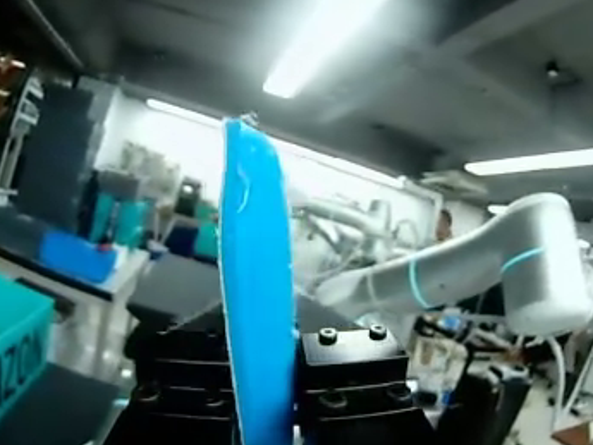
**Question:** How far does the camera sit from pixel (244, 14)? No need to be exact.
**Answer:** approx. 285 cm

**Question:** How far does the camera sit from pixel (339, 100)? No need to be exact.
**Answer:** approx. 384 cm

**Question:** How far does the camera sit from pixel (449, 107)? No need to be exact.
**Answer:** approx. 353 cm

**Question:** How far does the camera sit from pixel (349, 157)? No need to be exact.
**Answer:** approx. 462 cm

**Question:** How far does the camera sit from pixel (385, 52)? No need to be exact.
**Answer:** approx. 289 cm

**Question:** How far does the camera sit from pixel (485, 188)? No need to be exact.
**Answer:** approx. 501 cm

